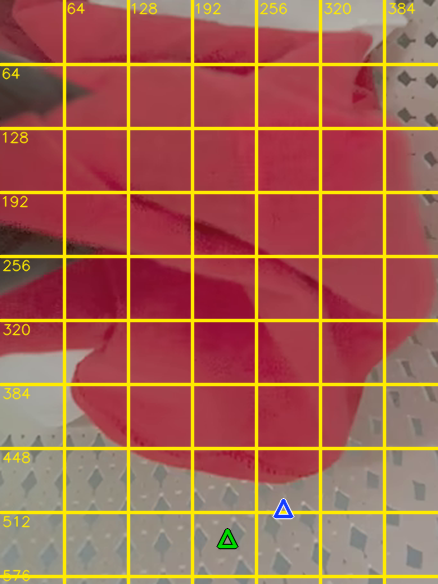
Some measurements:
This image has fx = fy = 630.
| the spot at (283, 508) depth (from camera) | 0.197 metres. |
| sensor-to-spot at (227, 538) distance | 0.197 metres. |
